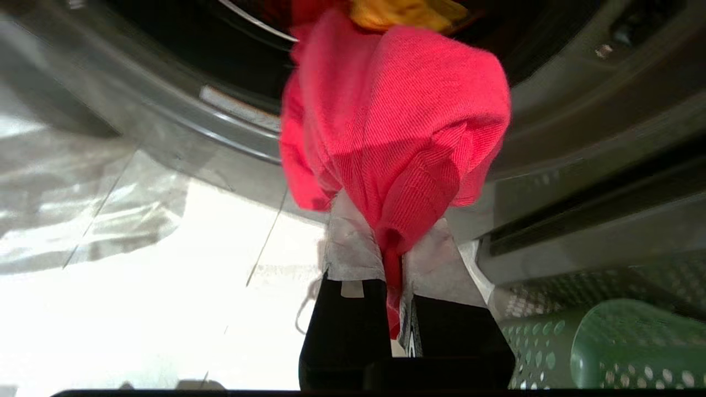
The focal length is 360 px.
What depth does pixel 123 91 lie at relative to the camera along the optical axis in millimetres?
420

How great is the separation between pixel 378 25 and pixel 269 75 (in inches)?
5.16

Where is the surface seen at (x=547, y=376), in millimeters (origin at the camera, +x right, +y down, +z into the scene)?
(237, 218, 437)

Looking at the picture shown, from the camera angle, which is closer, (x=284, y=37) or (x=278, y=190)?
(x=284, y=37)

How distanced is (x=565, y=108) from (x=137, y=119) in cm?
50.8

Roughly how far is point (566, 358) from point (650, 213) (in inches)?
7.95

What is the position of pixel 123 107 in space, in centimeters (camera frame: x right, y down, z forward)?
(-30.1, -12.1, 46.2)

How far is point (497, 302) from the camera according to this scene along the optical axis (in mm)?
706

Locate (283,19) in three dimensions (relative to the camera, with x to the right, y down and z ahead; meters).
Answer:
(-0.081, -0.206, 0.407)

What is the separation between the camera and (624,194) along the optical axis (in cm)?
34.4

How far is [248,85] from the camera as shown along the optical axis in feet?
1.295

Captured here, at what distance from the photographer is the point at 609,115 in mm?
257

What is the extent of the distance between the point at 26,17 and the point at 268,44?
8.90 inches

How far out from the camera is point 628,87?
0.766 feet

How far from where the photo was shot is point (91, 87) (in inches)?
17.02

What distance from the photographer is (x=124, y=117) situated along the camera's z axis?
0.495 m

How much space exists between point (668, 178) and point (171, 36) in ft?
1.565

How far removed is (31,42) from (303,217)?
1.547ft

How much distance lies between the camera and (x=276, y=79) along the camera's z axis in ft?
1.318
